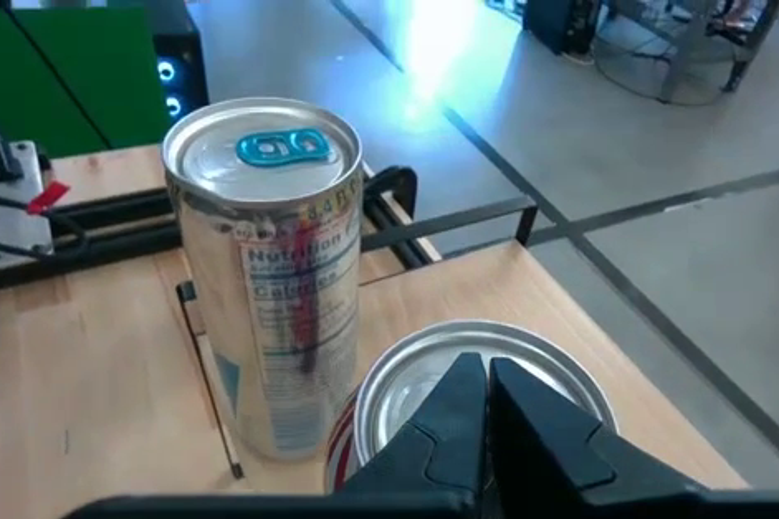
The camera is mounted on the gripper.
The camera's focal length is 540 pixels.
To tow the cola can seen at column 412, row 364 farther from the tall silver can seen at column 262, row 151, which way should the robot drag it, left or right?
right
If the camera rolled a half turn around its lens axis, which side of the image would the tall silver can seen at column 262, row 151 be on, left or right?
right
